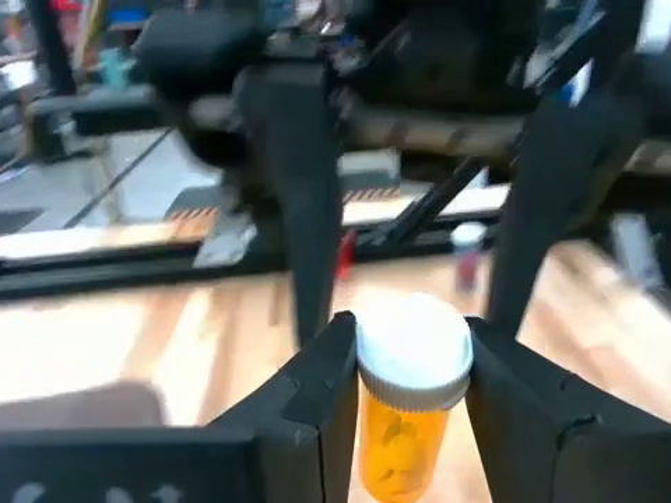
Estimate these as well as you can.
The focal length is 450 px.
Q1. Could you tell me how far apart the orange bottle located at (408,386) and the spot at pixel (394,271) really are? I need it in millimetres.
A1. Roughly 407 mm.

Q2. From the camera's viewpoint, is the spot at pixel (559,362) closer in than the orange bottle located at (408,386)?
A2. Nope.

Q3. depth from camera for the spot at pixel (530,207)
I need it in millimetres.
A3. The spot at pixel (530,207) sits about 119 mm away.

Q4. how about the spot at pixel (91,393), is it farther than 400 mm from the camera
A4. Nope.

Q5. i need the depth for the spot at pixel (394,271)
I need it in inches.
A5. I'd say 19.2 in.

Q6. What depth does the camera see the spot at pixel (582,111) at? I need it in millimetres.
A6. Depth: 114 mm.

